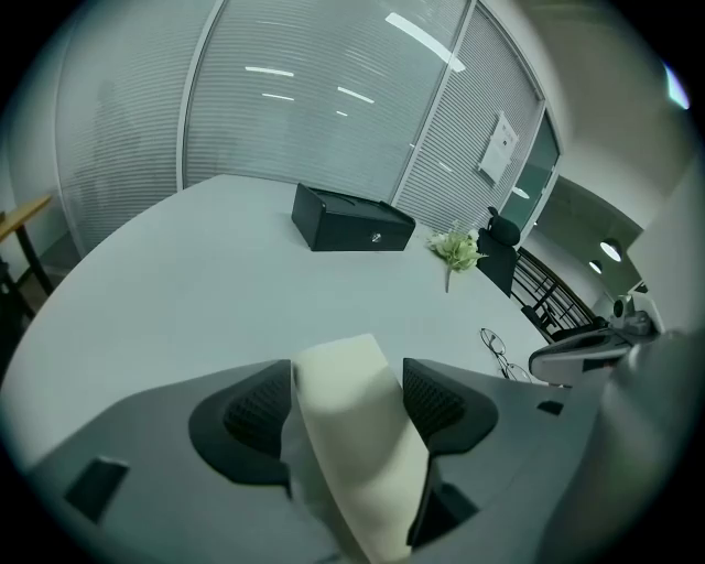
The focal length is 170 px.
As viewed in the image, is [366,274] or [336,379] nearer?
[336,379]

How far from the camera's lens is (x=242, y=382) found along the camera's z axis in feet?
0.17

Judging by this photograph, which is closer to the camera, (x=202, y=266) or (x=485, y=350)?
(x=202, y=266)

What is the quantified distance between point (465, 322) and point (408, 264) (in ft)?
0.53

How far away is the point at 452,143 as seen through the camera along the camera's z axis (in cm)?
75.5

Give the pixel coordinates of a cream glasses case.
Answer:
(356, 441)

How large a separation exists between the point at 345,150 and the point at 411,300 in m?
0.79

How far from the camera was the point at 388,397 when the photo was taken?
8.4cm

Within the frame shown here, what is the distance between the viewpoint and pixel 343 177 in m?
0.76

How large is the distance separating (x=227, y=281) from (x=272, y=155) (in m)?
0.73

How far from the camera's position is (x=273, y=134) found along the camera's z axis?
21.27 inches

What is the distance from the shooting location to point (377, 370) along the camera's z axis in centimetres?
9.4

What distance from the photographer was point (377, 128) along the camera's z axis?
25.07 inches

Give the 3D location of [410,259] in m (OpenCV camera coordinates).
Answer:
(0.137, -0.050, 0.380)

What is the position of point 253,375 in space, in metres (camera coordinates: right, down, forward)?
(-0.044, 0.042, 0.062)

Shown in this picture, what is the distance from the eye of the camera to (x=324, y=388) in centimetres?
8.0

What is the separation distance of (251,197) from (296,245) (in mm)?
287

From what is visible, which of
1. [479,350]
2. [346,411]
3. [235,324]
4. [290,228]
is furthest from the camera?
[290,228]
